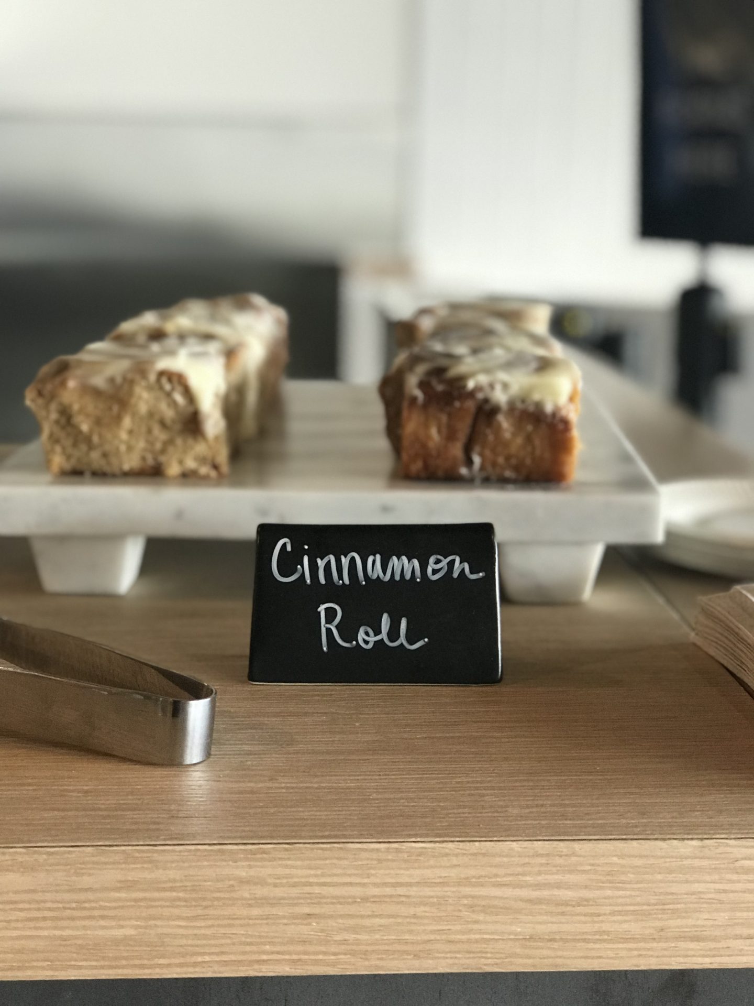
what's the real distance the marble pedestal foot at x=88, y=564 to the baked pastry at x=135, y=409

6.6 centimetres

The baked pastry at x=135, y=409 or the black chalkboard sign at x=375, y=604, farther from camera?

The baked pastry

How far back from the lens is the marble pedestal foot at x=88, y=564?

70.1 centimetres

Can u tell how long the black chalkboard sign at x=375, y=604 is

8.6 centimetres

